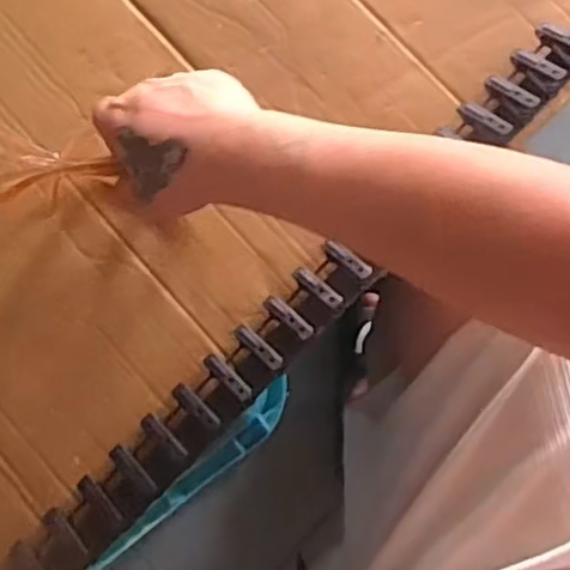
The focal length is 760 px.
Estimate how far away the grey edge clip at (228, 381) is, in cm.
50.0
